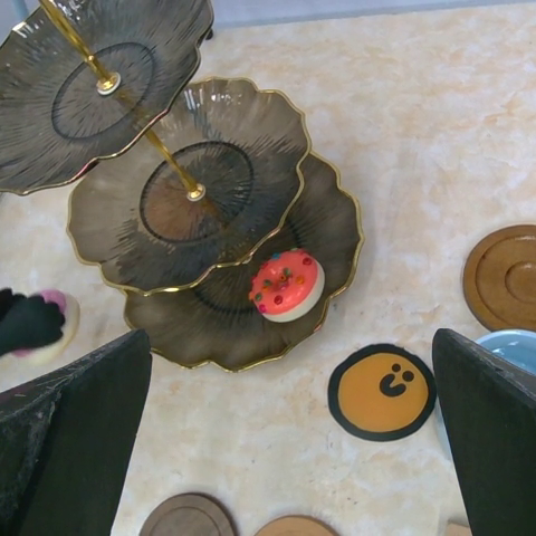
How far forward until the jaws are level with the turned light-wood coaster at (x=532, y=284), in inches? 7.0
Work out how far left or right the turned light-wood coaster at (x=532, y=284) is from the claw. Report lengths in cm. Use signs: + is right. +20.1
